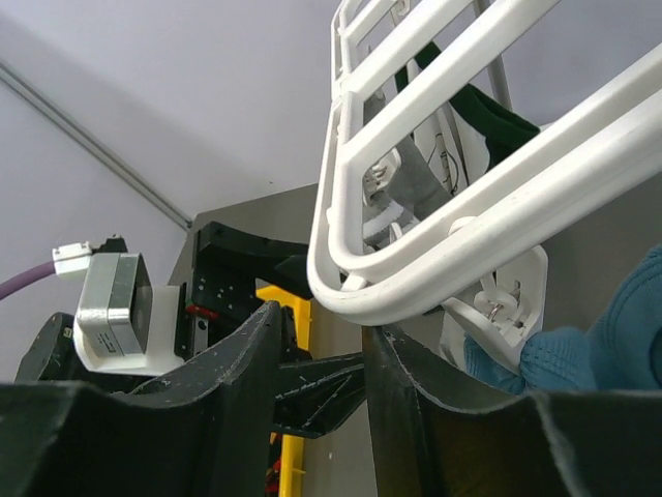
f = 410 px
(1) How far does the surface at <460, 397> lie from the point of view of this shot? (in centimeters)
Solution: about 6.8 centimeters
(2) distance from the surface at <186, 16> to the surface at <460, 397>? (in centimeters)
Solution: about 78.5 centimeters
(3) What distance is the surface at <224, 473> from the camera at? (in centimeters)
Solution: about 6.7 centimeters
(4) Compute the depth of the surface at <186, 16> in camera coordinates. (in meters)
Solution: about 0.675 meters
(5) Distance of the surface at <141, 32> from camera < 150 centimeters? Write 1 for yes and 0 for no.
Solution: 1
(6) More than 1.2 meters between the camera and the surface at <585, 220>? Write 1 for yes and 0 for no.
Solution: 0
